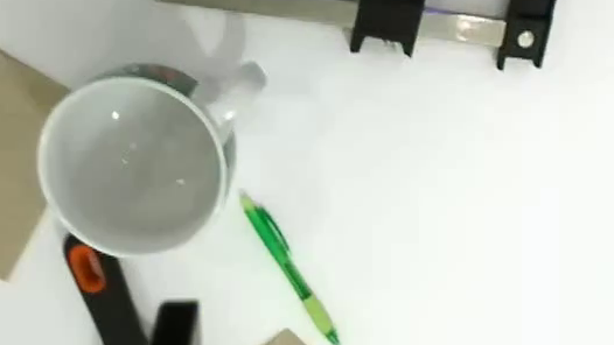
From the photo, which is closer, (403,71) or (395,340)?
(403,71)

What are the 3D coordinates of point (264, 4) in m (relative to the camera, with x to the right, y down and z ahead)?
(-0.028, -0.108, 0.563)

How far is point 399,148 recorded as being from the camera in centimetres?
60.3

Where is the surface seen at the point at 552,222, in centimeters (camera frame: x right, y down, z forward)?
(17.3, 3.6, 61.4)

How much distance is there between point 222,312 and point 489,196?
21.8 centimetres

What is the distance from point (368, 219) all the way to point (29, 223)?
254mm

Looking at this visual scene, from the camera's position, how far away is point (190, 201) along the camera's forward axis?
21.89 inches

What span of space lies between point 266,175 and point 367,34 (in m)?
0.128

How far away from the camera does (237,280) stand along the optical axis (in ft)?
2.111

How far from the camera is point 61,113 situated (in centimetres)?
50.8

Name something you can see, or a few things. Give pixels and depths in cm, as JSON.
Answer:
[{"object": "green pen", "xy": [288, 267], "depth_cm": 63.3}]

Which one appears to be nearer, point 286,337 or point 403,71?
point 403,71

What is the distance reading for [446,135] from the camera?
59.8cm

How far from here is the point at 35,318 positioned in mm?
664

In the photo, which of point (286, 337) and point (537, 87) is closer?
point (537, 87)

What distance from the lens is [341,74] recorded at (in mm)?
588

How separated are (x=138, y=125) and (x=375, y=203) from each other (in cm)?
17.7

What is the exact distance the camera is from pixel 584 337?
0.644 meters
